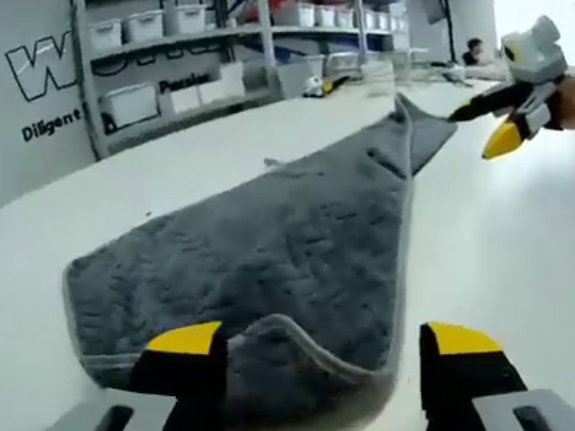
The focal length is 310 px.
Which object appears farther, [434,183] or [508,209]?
[434,183]

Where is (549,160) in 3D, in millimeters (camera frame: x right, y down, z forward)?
(416, -81, 355)

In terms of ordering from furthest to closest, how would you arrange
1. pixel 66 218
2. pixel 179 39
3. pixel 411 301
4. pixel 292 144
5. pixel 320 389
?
pixel 179 39 > pixel 292 144 > pixel 66 218 > pixel 411 301 > pixel 320 389

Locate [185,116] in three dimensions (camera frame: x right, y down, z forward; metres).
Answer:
(-0.772, -0.713, 2.117)

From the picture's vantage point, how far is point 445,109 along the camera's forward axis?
29.27 inches

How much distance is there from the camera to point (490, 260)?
213mm

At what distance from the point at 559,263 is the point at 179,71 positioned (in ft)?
9.729

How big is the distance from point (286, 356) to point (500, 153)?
10.82 inches

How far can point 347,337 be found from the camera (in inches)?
6.95

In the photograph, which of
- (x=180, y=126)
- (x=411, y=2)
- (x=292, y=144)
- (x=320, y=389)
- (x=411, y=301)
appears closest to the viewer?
(x=320, y=389)

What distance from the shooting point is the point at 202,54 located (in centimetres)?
260.8

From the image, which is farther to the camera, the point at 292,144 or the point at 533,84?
the point at 292,144

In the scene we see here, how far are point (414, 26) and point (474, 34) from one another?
1.148m

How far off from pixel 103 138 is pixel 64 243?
66.41 inches

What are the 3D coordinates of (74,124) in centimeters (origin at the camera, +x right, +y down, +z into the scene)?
(-173.9, -68.1, 197.0)

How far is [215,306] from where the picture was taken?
0.661ft

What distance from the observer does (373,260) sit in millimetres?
238

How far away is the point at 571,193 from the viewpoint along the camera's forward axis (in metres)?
0.261

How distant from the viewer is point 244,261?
9.73 inches

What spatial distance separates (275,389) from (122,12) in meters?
2.915

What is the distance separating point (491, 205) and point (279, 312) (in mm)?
254

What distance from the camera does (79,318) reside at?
209mm
